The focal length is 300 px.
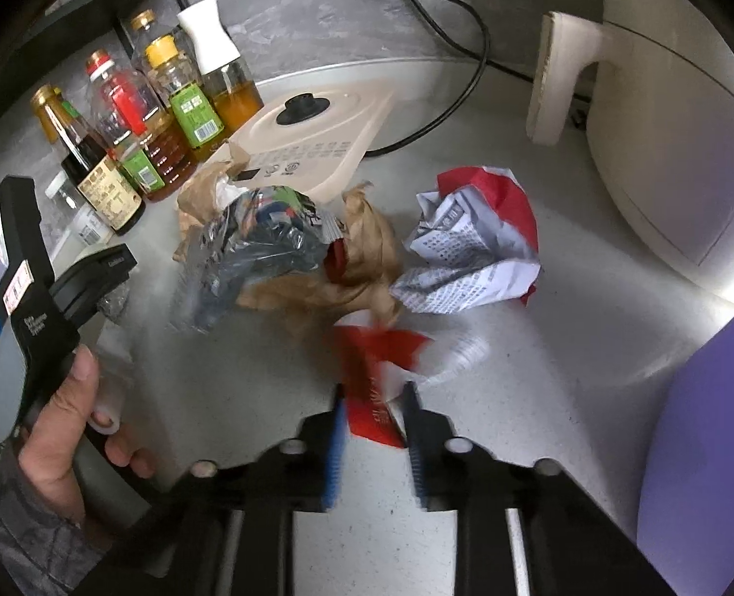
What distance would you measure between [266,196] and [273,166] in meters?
0.11

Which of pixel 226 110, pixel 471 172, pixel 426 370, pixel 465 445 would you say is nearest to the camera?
pixel 465 445

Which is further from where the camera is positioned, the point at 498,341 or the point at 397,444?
the point at 498,341

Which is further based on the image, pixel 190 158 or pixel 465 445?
pixel 190 158

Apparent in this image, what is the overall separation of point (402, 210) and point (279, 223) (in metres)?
0.10

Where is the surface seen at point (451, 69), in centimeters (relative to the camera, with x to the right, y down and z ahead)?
(8.8, -24.8, 24.1)

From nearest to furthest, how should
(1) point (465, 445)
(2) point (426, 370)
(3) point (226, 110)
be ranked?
(1) point (465, 445)
(2) point (426, 370)
(3) point (226, 110)

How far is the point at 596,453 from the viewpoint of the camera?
9.2 centimetres

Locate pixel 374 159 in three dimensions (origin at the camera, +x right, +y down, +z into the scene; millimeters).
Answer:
(5, -113, 226)

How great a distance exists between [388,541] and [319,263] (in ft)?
0.41

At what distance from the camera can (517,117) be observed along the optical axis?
23.6 centimetres

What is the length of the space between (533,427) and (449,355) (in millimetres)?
52

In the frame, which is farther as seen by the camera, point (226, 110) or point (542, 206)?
point (226, 110)

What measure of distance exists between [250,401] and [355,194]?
0.382ft

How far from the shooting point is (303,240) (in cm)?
11.9

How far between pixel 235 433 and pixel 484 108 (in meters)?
0.36

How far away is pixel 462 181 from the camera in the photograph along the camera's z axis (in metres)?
0.10

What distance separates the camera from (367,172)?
0.713 ft

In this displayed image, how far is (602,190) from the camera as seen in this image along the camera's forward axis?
0.17 metres

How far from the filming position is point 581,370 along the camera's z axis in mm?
114

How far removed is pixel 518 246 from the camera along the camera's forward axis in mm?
106

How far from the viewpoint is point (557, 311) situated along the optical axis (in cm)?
13.2

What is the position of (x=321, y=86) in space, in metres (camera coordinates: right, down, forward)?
(-0.057, -0.260, 0.294)
